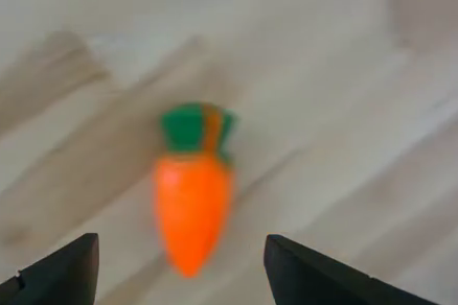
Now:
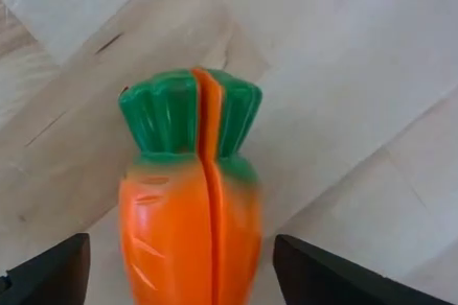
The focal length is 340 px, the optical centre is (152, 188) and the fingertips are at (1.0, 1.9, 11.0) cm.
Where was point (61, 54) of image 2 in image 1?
[122, 85]
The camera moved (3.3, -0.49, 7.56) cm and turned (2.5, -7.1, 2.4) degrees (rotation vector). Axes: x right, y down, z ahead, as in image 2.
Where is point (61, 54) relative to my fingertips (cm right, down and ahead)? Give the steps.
Same point in image 1: (122, 85)
Lens distortion: small
With the camera's turn undone = (122, 85) rotated by (-2.5, 7.1, -2.4) degrees = (160, 102)
Disparity in x = 160 − 61 = 99 px
Pixels from centre = 160 − 152 = 8 px
Depth = (focal length × move right − pixels from centre × move ahead) ÷ disparity = (340 × 3.3 − 8 × 7.56) ÷ 99 = (1122 − 60.48) ÷ 99 = 1061.52 ÷ 99 = 10.7 cm
Right of the camera = (x − centre x) × depth ÷ focal length = (61 − 152) × 10.7 ÷ 340 = -2.9 cm
Down from the camera = (y − centre y) × depth ÷ focal length = (54 − 188) × 10.7 ÷ 340 = -4.2 cm
Offset = (right, down, depth) − fingertips = (-2.9, -4.2, 10.7) − (1.0, 1.9, 11.0) = (-3.9, -6.1, -0.3) cm
Between the fingers? no
